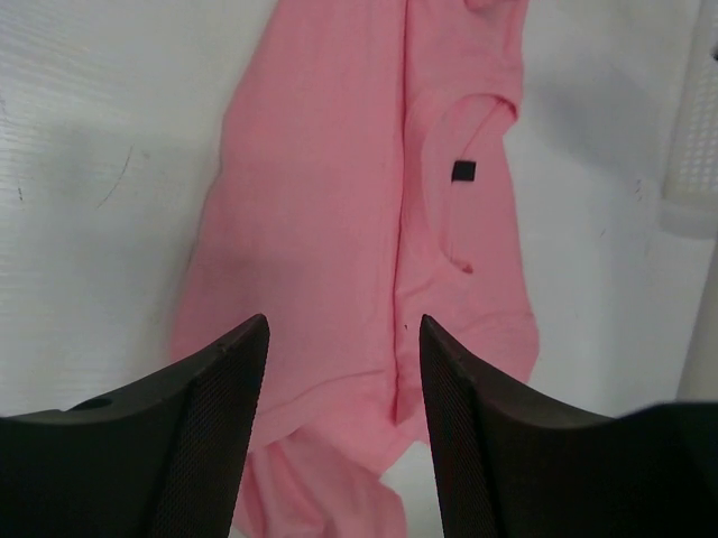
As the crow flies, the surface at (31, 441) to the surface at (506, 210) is 0.384 m.
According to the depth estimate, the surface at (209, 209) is 0.243 m from the camera.
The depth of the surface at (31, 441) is 0.045 m.
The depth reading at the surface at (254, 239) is 0.261 m.
